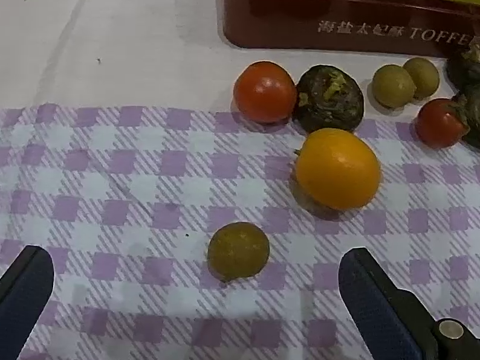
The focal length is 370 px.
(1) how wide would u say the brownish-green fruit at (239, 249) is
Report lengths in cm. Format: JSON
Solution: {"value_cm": 2.6}
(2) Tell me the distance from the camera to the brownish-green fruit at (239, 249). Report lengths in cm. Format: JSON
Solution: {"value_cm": 14.7}
